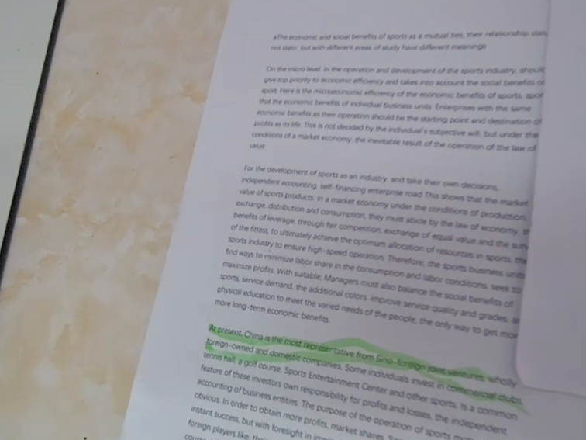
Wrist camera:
**Question:** Looking at this photo, what's the depth of the point at <166, 258>, in cm? Number only.
**Answer:** 27.2

**Question:** distance from camera to the point at <381, 354>, in cm? Number only.
**Answer:** 23.5

**Question:** Given the point at <232, 288> and the point at <42, 136>, return the one closer to the camera.
**Answer:** point at <232, 288>

**Question:** What's the distance to the point at <492, 392> from the camera position, in cm? Number only.
**Answer:** 22.1

**Question:** Where along the depth axis is the point at <263, 116>, counting from the camera, in cm? Number only.
**Answer:** 29.6

**Question:** How far does the point at <381, 354> sit from the point at <42, 136>, in cm? Number only.
**Answer:** 24.0

